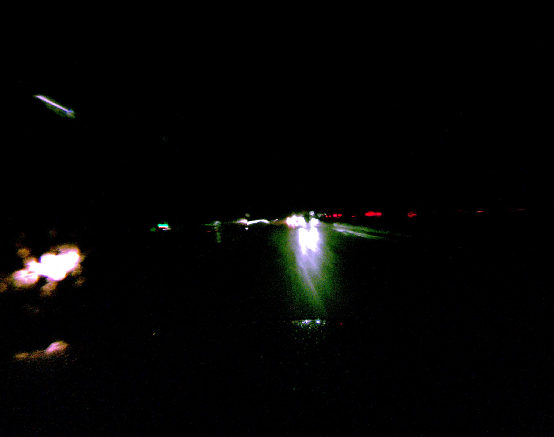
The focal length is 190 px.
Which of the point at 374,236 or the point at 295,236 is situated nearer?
the point at 374,236

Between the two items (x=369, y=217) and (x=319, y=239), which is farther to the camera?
(x=369, y=217)

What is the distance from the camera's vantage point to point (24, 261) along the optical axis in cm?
314

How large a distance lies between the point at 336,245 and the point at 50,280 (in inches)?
410

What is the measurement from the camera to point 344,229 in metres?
21.0

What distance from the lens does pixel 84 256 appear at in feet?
10.6

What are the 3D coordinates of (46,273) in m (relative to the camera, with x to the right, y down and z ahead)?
(-3.56, 0.81, 2.98)

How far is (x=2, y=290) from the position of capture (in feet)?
9.93

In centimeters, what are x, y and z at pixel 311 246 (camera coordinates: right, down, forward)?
(190, 145, 1090)

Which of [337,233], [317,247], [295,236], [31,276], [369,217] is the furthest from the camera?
[369,217]

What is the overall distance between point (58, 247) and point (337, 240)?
41.5ft

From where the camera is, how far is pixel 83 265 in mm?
3193

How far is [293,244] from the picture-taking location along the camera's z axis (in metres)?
12.0

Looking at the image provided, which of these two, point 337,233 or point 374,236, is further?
point 337,233

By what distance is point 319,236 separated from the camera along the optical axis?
53.1 feet

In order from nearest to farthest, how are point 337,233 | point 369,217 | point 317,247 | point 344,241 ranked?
1. point 317,247
2. point 344,241
3. point 337,233
4. point 369,217

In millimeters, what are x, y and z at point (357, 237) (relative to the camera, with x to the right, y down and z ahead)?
(6034, 1254, 14826)

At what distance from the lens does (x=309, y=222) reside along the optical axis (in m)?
34.1

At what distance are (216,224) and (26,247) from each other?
21.7 ft

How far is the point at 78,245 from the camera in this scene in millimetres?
3155

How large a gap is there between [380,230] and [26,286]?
15110mm

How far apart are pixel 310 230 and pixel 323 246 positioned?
535 inches

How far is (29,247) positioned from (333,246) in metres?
10.4
